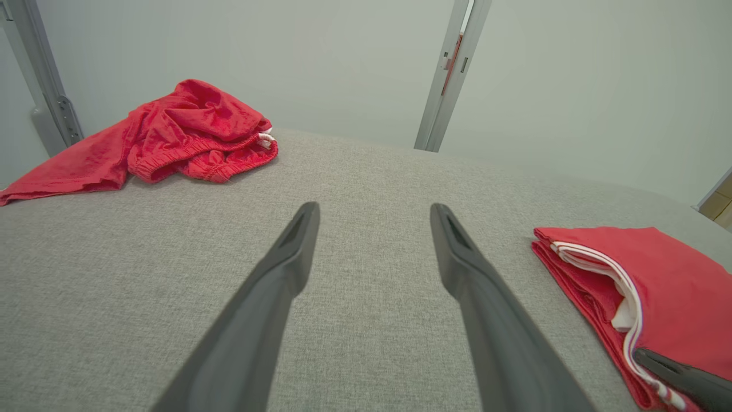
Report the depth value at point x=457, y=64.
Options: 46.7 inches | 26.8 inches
26.8 inches
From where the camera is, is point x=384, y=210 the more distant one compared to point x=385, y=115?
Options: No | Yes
No
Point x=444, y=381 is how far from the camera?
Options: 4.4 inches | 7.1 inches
7.1 inches
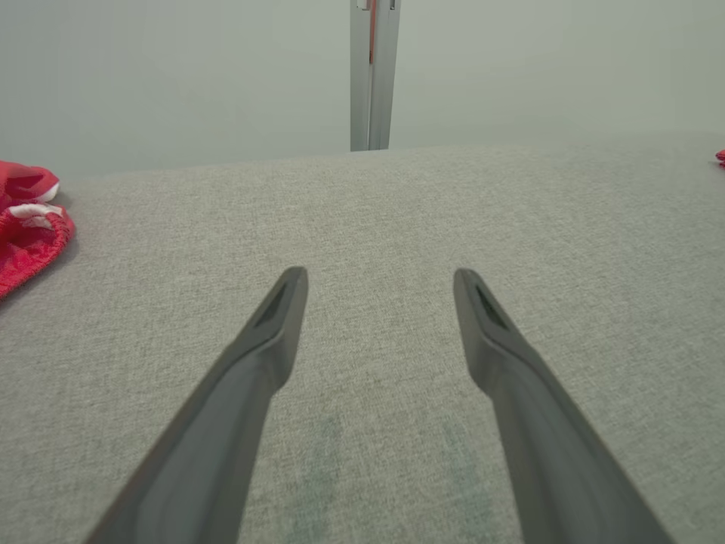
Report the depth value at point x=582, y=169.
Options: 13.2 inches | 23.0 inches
13.2 inches
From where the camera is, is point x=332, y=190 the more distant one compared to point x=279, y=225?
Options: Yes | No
Yes
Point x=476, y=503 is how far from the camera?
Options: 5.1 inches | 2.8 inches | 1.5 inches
5.1 inches
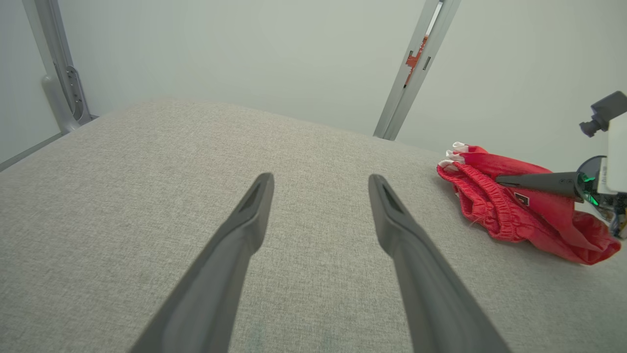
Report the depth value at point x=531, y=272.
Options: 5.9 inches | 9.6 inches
9.6 inches
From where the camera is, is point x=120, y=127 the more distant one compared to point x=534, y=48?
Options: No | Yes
No
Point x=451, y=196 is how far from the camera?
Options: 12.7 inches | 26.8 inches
12.7 inches
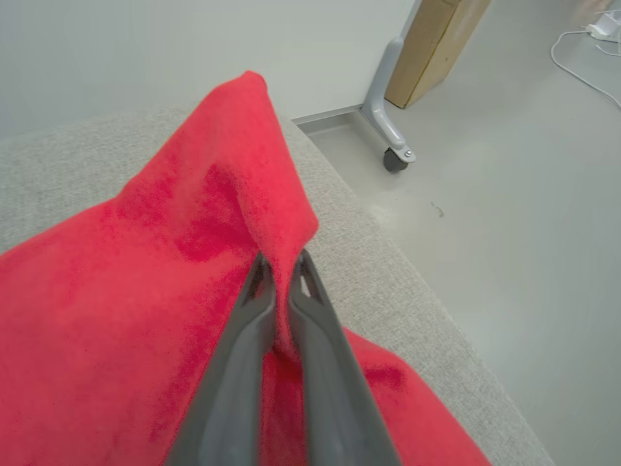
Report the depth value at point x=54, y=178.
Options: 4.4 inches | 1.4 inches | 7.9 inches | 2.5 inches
7.9 inches
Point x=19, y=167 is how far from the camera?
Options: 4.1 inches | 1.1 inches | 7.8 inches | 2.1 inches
7.8 inches
